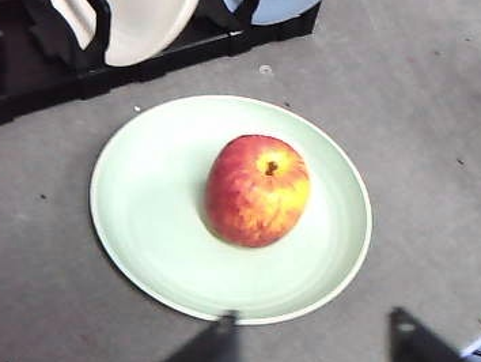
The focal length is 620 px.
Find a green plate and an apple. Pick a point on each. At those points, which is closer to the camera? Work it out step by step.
Green plate: at (151, 169), depth ≈ 46.1 cm
Apple: at (257, 191), depth ≈ 40.9 cm
Compare the depths: 40.9 < 46.1
Closer to the camera: apple
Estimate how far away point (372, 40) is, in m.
0.637
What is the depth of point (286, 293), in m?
0.431
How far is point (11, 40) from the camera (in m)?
0.495
